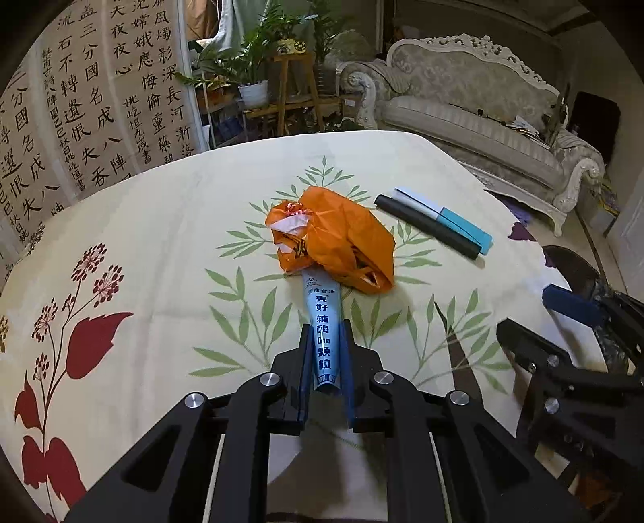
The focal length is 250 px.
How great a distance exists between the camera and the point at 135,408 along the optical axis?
0.093m

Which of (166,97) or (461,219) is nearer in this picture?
(461,219)

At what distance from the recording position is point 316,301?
5.13 inches

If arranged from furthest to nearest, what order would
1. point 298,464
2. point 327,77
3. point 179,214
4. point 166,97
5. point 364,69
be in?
point 364,69 > point 327,77 > point 166,97 > point 179,214 > point 298,464

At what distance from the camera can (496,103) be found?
4.084 ft

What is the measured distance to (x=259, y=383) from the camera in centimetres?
7.4

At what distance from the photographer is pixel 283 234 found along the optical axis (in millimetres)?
139

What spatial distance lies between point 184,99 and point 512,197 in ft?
6.229

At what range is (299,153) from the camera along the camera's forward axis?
0.280 m

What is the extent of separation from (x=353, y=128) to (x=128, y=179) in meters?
1.428

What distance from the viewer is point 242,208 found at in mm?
206

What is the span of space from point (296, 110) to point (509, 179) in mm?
1360

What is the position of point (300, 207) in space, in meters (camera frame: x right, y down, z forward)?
(-0.014, -0.035, 0.132)

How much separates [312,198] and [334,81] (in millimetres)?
1413

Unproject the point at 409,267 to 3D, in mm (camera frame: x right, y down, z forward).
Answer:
(57, -2, 161)

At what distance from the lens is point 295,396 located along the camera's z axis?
0.073 meters

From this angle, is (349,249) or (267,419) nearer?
(267,419)
